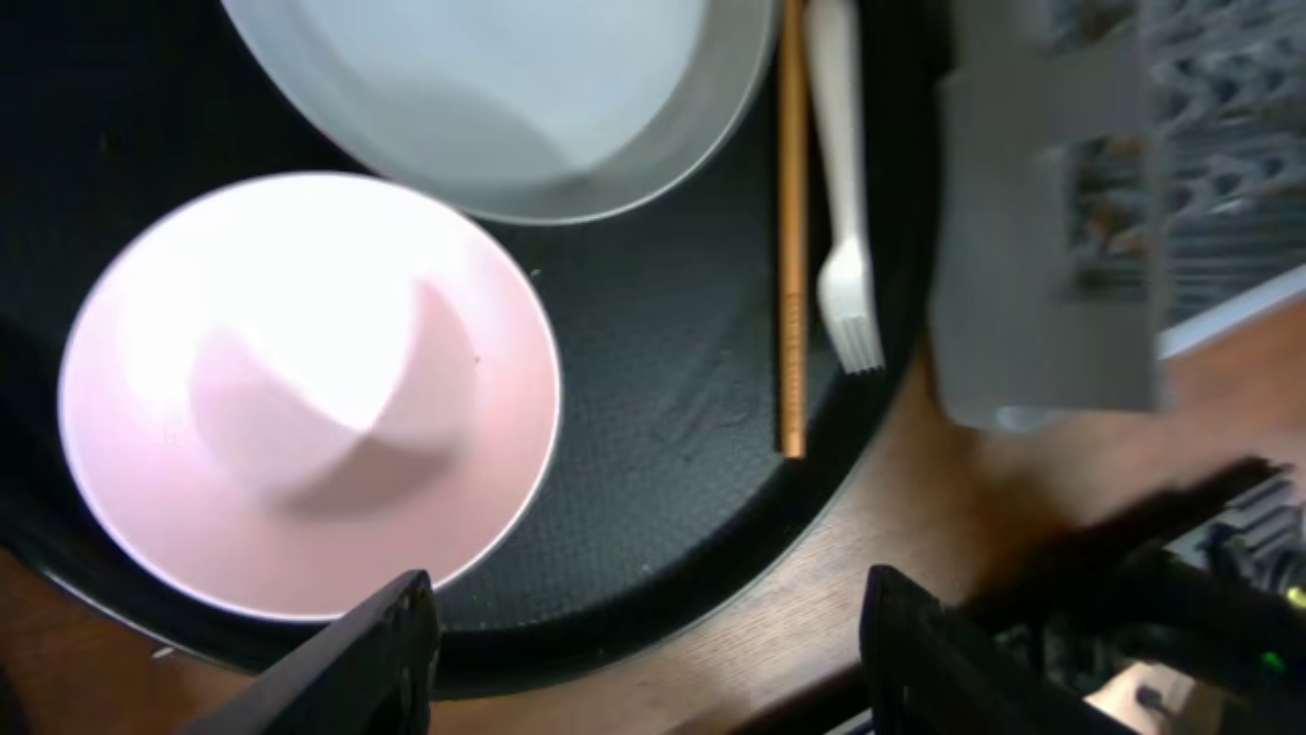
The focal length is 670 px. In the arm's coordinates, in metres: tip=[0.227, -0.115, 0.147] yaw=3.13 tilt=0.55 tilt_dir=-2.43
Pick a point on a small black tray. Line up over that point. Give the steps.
Small black tray: pixel (147, 121)
Where the gripper would land: (474, 427)
Error right in the picture ≈ -0.088 m
Error up in the picture ≈ 0.094 m
Picture right, in the arm's axes = (cos(yaw), sin(yaw)) = (cos(3.13), sin(3.13)) = (-1.000, 0.012)
Picture up, in the arm's axes = (-sin(yaw), cos(yaw)) = (-0.012, -1.000)
Move = error right × picture right + error up × picture up = -0.088 × (-1.000, 0.012) + 0.094 × (-0.012, -1.000) = (0.087, -0.095) m
Target = tip + move = (0.227, -0.115) + (0.087, -0.095) = (0.314, -0.210) m
Length of the move = √(0.087² + (-0.095)²) = 0.129 m
Already lined up (within 0.02 m)? 0.129 ≥ 0.02, so no
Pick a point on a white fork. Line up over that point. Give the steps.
White fork: pixel (845, 282)
Where the gripper would land: (474, 427)
Error right in the picture ≈ 0.164 m
Error up in the picture ≈ 0.052 m
Picture right, in the arm's axes = (cos(yaw), sin(yaw)) = (cos(3.13), sin(3.13)) = (-1.000, 0.012)
Picture up, in the arm's axes = (-sin(yaw), cos(yaw)) = (-0.012, -1.000)
Move = error right × picture right + error up × picture up = 0.164 × (-1.000, 0.012) + 0.052 × (-0.012, -1.000) = (-0.165, -0.050) m
Target = tip + move = (0.227, -0.115) + (-0.165, -0.050) = (0.062, -0.165) m
Length of the move = √((-0.165)² + (-0.050)²) = 0.172 m
Already lined up (within 0.02 m)? 0.172 ≥ 0.02, so no
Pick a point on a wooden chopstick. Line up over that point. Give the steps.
Wooden chopstick: pixel (790, 29)
Where the gripper would land: (474, 427)
Error right in the picture ≈ 0.131 m
Error up in the picture ≈ 0.155 m
Picture right, in the arm's axes = (cos(yaw), sin(yaw)) = (cos(3.13), sin(3.13)) = (-1.000, 0.012)
Picture up, in the arm's axes = (-sin(yaw), cos(yaw)) = (-0.012, -1.000)
Move = error right × picture right + error up × picture up = 0.131 × (-1.000, 0.012) + 0.155 × (-0.012, -1.000) = (-0.133, -0.153) m
Target = tip + move = (0.227, -0.115) + (-0.133, -0.153) = (0.094, -0.268) m
Length of the move = √((-0.133)² + (-0.153)²) = 0.203 m
Already lined up (within 0.02 m)? 0.203 ≥ 0.02, so no
